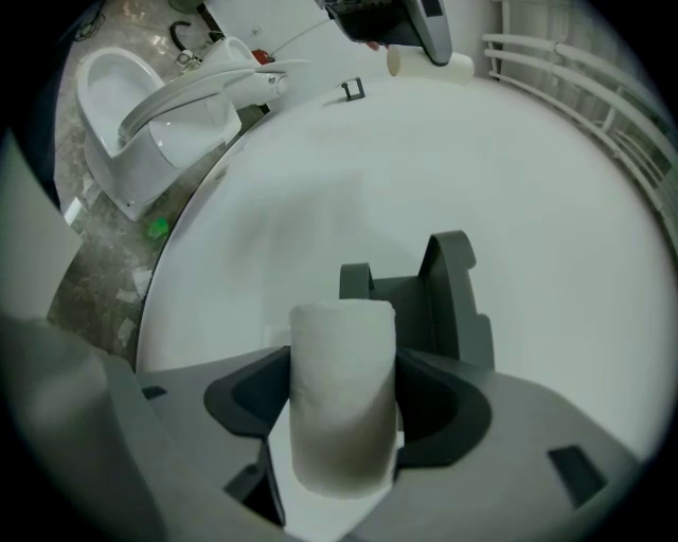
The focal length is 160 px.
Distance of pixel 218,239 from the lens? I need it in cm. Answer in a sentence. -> In camera coordinates, pixel 218,239 has a depth of 32.4cm.
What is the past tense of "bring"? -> Brought
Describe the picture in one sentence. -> A gripper holds a white roll near a dark grey holder on a white surface, with a white toilet at the upper left and another gripper holding a roll at the top.
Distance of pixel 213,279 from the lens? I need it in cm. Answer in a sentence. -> In this image, the depth of pixel 213,279 is roughly 28.2cm.
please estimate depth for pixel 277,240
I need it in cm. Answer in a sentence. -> In camera coordinates, pixel 277,240 has a depth of 26.8cm.
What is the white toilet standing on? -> The white toilet is standing on the grey floor.
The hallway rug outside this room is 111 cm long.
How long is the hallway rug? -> 111 cm
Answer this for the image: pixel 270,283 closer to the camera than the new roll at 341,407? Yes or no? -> no
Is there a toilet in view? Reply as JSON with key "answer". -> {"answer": "yes"}
